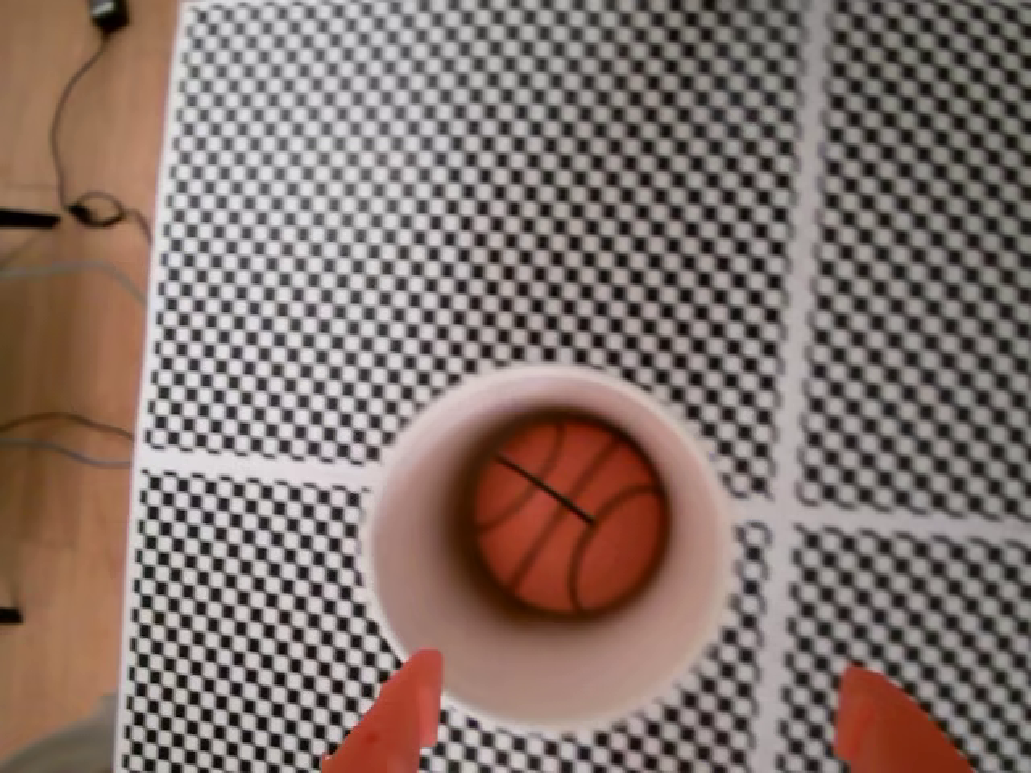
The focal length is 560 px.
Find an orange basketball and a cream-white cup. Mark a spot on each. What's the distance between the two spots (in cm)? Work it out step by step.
Orange basketball: at (571, 519), depth ≈ 22.9 cm
Cream-white cup: at (517, 672), depth ≈ 16.3 cm
Gap across the image ≈ 3.7 cm
Depth gap = 22.9 - 16.3 = 6.6 cm
Distance = sqrt(gap across the image^2 + depth gap^2) = sqrt(3.7^2 + 6.6^2) = 7.6 cm
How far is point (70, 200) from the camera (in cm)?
97.2
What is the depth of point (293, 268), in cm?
25.6
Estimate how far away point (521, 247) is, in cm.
24.2
